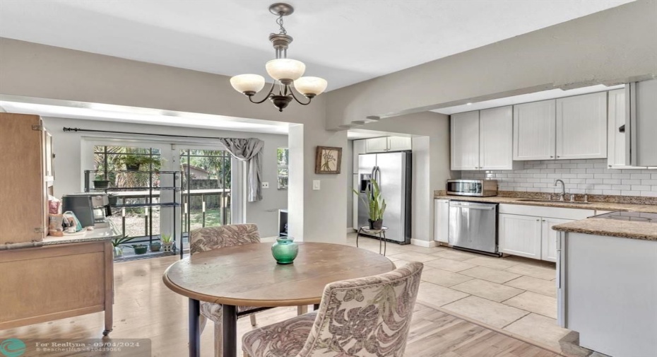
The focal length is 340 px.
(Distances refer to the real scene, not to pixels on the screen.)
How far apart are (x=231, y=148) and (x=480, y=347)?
470 centimetres

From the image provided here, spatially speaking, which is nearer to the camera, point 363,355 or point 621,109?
point 363,355

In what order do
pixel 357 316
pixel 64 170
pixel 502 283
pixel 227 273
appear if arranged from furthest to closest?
pixel 64 170 → pixel 502 283 → pixel 227 273 → pixel 357 316

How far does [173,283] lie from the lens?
153cm

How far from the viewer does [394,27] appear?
2.16 meters

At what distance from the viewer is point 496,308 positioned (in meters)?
3.01

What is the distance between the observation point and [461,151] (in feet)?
18.0

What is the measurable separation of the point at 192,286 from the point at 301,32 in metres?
1.64

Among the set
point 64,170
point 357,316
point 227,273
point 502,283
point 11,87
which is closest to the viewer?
point 357,316

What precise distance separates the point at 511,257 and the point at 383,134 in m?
2.57

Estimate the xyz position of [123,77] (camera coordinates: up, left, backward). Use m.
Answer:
(0.81, 1.64, -2.74)

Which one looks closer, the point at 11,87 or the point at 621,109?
the point at 11,87

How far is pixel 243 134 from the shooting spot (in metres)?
6.01

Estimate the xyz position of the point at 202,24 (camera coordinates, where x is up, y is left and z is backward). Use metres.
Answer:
(0.95, 0.78, -2.11)

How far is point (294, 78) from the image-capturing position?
187 cm

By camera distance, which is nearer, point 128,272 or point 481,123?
point 128,272

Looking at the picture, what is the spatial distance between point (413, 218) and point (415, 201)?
299 millimetres

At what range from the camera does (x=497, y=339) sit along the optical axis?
2.45 m

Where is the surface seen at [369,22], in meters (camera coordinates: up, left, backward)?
(0.95, -0.25, -2.08)

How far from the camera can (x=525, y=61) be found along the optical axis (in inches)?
89.5

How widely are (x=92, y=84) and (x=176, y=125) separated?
106 inches

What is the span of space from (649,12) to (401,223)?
421 centimetres

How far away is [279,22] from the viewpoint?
2053mm
